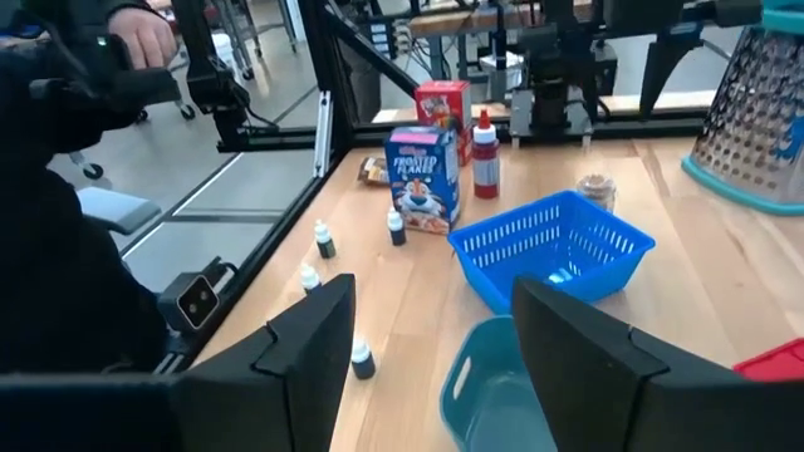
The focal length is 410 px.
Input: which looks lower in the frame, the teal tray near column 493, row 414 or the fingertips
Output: In the frame, the teal tray near column 493, row 414 appears lower than the fingertips.
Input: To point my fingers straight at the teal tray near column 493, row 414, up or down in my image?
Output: Down, in its own frame.
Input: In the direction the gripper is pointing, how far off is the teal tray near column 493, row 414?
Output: Still 5.5 inches.
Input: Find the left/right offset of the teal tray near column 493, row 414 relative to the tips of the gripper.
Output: Best guess: 2.3 inches to the right.
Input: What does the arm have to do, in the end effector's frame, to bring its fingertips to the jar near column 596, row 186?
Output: It's 7.9 inches to the right, 2.4 inches down and 13.0 inches forward.
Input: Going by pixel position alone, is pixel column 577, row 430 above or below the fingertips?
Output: In the image, pixel column 577, row 430 is below the fingertips.
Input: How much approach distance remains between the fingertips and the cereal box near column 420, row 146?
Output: That'd be 13.9 inches.
